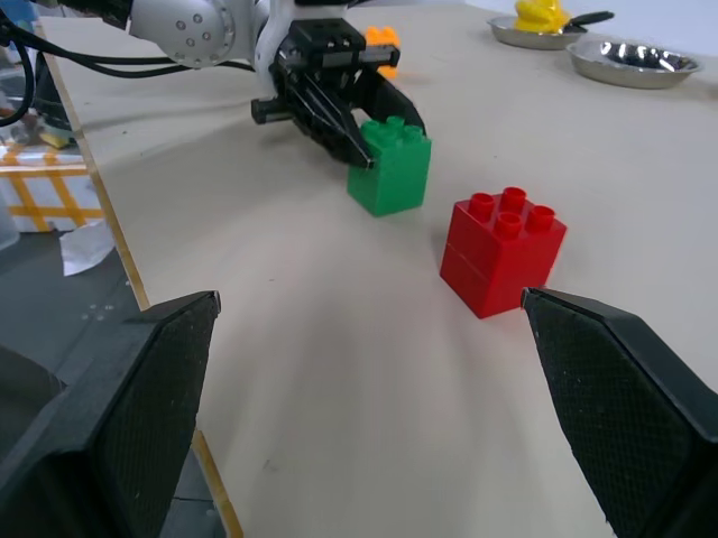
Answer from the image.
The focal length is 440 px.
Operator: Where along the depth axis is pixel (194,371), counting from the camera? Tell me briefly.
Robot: The depth is 3.4 inches.
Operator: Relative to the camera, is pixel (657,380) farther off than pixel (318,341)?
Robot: Nope.
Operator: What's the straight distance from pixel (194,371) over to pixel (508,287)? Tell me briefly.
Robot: 5.1 inches or so.
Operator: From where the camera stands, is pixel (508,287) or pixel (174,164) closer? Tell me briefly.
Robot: The closer one is pixel (508,287).
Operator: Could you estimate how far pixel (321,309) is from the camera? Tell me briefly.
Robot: 7.2 inches, roughly.
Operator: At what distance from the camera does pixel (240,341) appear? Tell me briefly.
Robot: 6.5 inches from the camera.
